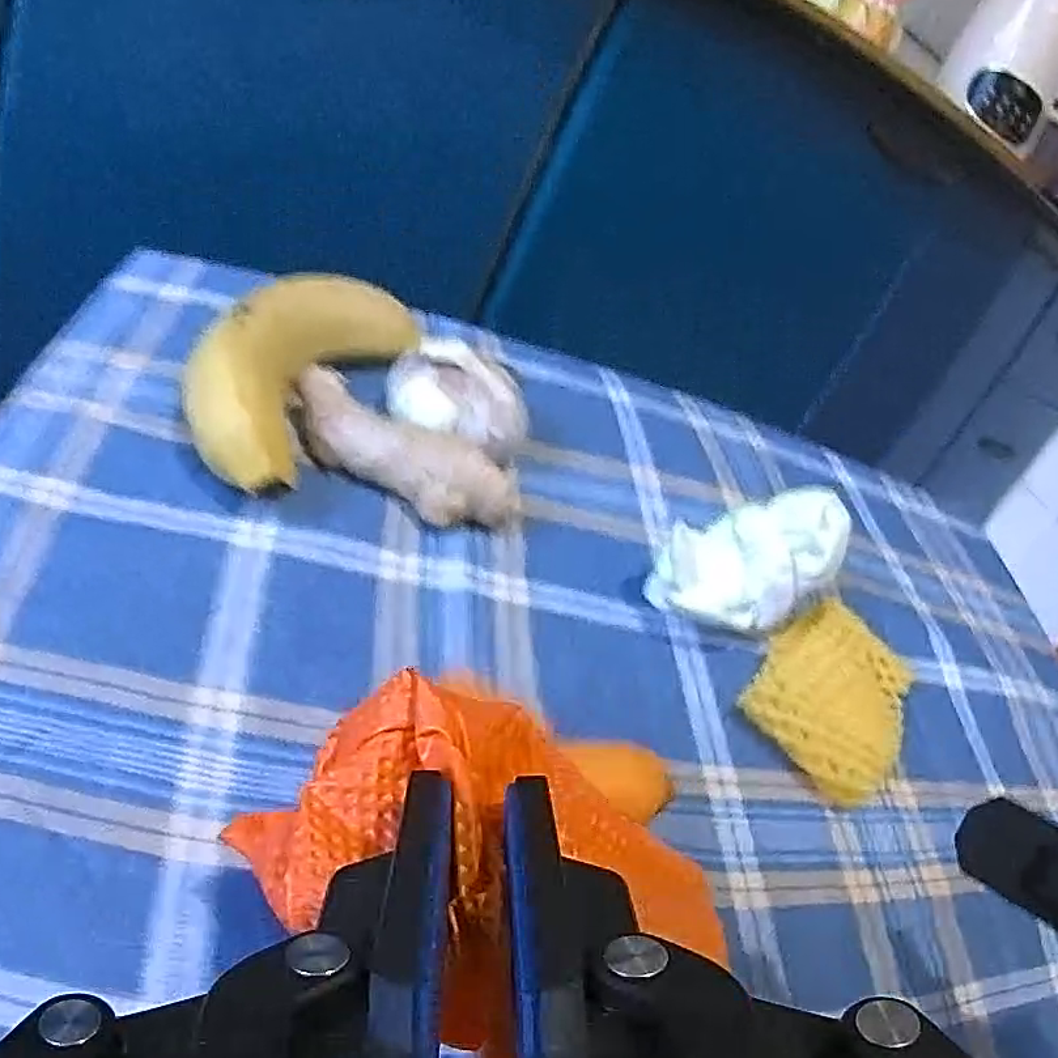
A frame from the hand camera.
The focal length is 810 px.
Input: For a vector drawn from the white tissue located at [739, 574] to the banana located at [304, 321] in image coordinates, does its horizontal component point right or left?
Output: Left
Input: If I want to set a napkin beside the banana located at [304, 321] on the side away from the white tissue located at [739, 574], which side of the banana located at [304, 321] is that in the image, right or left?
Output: Left
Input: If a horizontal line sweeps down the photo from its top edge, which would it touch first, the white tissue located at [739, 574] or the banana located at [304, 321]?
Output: The banana
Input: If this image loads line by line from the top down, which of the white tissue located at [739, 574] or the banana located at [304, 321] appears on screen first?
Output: The banana
